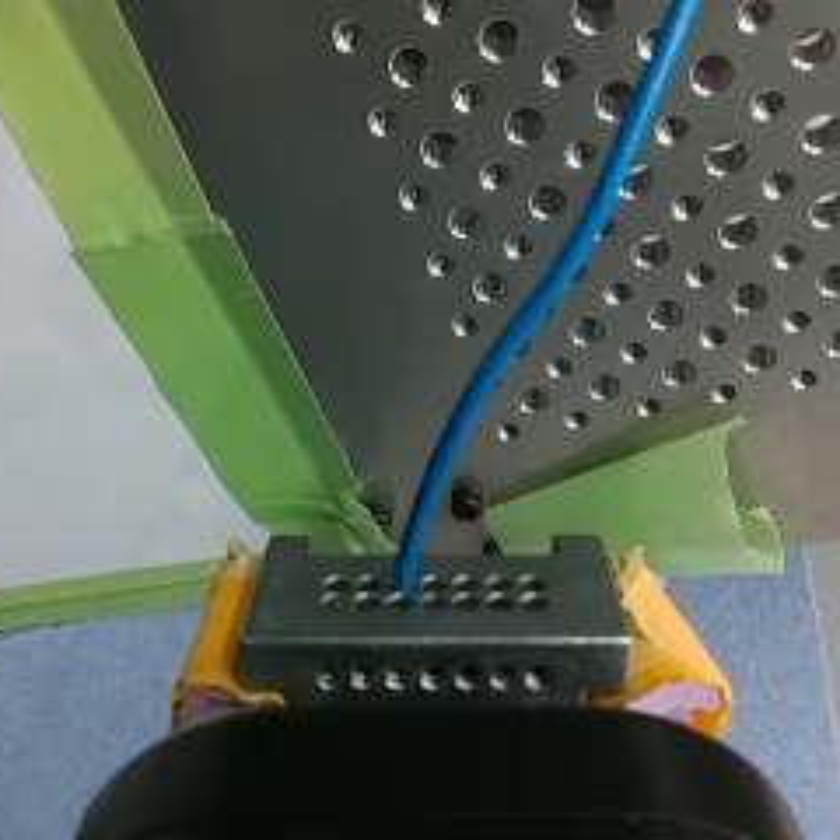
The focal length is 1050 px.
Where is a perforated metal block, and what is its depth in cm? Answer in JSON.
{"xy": [505, 635], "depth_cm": 11.0}
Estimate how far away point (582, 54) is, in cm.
22.2
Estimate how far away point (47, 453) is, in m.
0.338
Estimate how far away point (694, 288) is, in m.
0.262
